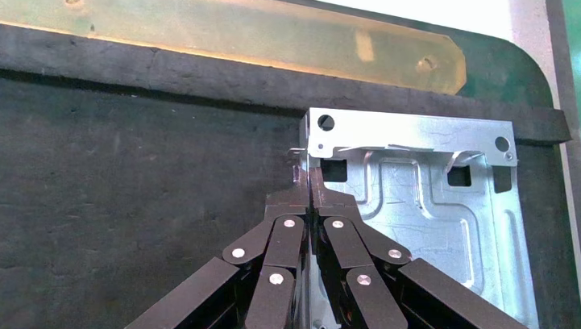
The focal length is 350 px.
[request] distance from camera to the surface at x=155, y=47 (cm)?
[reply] 16.4 centimeters
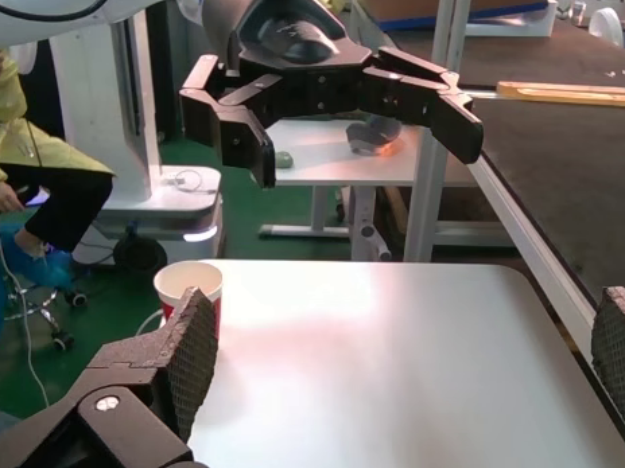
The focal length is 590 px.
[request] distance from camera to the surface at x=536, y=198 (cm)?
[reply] 70.7 centimeters
